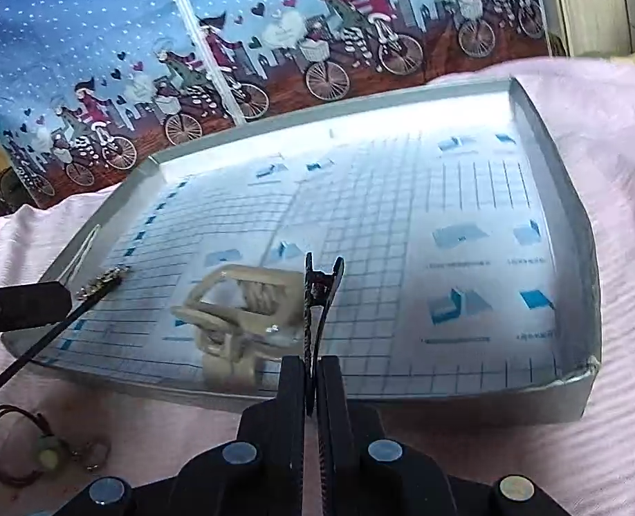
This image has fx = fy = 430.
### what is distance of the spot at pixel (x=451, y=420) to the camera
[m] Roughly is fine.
Approx. 0.13 m.

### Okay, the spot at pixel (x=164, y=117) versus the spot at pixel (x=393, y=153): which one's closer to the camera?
The spot at pixel (x=393, y=153).

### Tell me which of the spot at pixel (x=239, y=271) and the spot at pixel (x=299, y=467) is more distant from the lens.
The spot at pixel (x=239, y=271).

